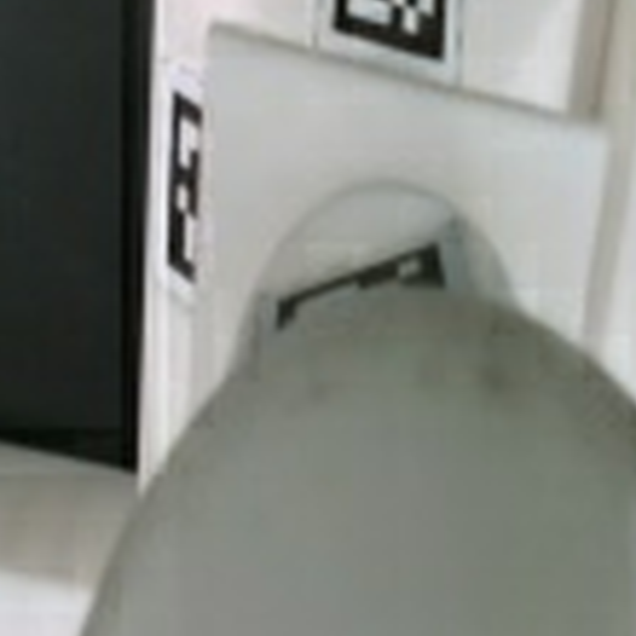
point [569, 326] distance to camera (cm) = 12.9
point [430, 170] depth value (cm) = 12.5
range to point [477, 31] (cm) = 16.2
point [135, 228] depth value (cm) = 19.1
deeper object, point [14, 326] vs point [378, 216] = point [14, 326]
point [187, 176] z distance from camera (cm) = 17.3
